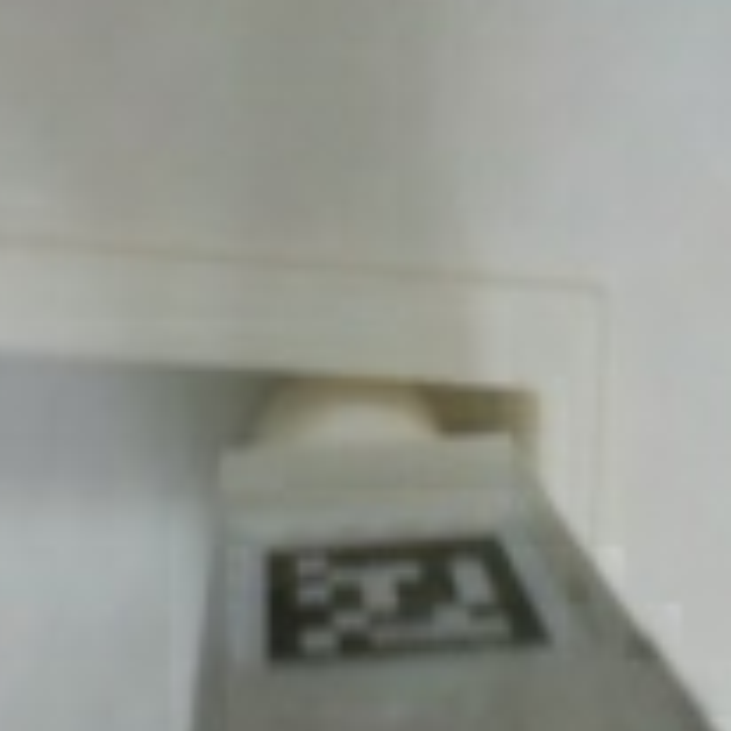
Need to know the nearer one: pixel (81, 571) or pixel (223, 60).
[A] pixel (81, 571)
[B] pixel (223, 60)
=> [B] pixel (223, 60)
